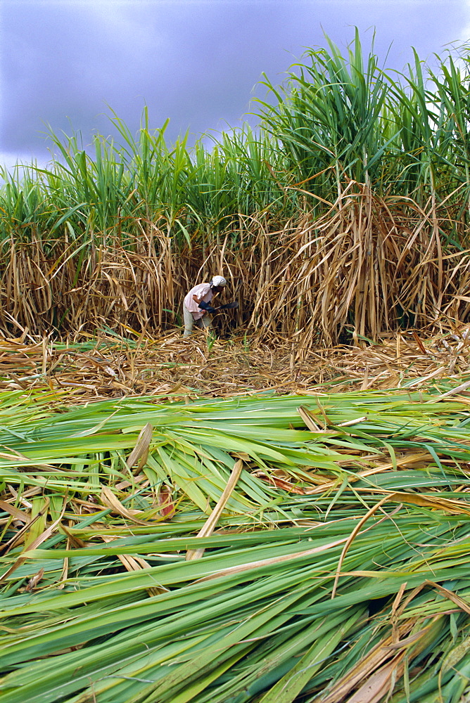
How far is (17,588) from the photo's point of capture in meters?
0.86

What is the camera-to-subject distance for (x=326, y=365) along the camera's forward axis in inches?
86.2

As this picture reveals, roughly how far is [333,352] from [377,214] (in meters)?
0.88

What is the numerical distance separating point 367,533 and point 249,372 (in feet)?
4.89

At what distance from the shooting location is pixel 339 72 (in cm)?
262

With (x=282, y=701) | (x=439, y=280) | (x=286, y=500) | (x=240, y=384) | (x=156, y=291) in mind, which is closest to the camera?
(x=282, y=701)

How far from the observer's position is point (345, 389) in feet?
6.08

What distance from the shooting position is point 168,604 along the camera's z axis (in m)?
0.75

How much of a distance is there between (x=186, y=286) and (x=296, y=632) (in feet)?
11.8

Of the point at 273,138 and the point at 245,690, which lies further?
the point at 273,138

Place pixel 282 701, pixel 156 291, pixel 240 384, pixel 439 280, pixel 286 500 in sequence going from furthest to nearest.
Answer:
pixel 156 291, pixel 439 280, pixel 240 384, pixel 286 500, pixel 282 701

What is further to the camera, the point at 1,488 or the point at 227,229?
the point at 227,229

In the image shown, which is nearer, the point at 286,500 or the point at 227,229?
the point at 286,500

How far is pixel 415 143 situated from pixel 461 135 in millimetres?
265

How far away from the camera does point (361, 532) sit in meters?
0.91

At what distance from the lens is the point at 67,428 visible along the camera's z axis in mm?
1405

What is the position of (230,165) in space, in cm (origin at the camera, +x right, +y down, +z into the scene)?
(-4, -171, 395)

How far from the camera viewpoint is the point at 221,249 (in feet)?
13.0

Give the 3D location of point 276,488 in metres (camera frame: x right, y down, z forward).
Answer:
(0.11, 0.35, 1.08)

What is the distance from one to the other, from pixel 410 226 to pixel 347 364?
1340 mm

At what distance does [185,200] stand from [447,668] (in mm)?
3794

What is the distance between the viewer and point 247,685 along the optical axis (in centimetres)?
66

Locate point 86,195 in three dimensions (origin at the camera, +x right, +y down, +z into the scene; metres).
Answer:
(-1.33, -1.40, 3.85)
